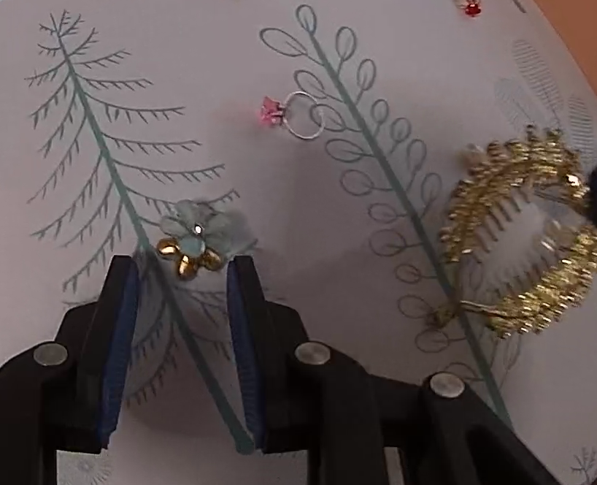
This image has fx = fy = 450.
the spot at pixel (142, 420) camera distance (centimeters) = 12
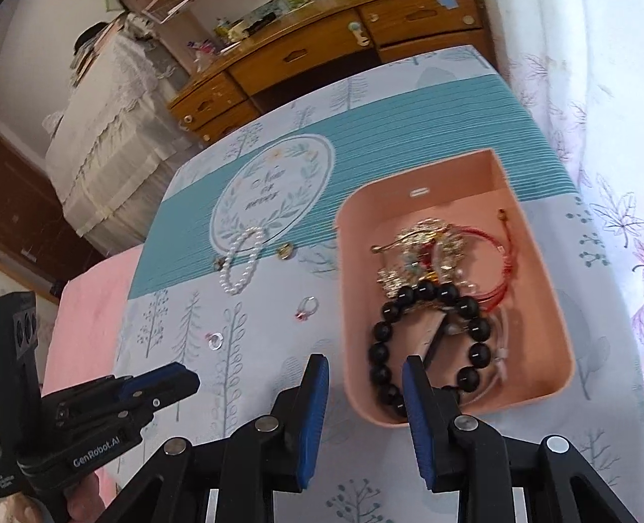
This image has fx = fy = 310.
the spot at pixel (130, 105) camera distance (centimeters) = 107
